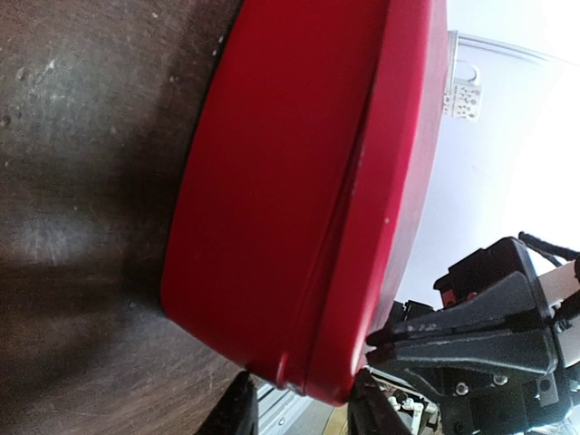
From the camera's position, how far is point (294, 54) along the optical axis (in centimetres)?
8.0

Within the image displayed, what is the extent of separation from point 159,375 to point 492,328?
13.8 cm

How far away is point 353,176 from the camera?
2.94 inches

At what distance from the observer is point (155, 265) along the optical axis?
0.318 feet

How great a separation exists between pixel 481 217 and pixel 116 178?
83.4 centimetres

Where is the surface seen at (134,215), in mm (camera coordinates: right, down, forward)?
(-50, -4, 84)

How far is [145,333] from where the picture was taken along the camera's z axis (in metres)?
0.099

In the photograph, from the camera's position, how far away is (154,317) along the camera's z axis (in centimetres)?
10.2

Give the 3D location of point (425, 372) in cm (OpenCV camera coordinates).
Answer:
(5.5, 6.3, 11.4)

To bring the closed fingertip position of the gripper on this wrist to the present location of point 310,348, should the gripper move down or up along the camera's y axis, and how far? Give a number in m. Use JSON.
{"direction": "up", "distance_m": 0.019}

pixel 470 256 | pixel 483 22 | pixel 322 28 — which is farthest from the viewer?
pixel 483 22

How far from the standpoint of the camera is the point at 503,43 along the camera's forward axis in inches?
25.39

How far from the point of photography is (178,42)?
76 mm

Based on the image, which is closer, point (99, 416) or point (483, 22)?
point (99, 416)

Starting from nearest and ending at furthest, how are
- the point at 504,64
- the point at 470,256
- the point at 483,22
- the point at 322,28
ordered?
1. the point at 322,28
2. the point at 470,256
3. the point at 483,22
4. the point at 504,64

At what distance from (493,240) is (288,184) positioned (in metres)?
0.807

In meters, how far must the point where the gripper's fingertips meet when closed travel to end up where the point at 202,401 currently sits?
0.088

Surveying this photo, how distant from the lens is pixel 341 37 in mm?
76

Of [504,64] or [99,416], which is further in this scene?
[504,64]

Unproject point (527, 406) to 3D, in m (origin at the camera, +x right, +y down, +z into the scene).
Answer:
(0.112, 0.088, 0.102)

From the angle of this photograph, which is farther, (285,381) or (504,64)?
(504,64)

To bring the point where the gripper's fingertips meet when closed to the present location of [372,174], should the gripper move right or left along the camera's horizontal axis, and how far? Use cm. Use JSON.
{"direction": "right", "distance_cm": 1.7}

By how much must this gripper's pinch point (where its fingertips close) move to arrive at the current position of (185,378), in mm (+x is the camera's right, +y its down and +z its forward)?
(-55, 20, 34)

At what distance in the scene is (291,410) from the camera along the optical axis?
303mm

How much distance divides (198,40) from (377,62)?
0.187 ft

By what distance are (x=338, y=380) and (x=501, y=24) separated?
937mm
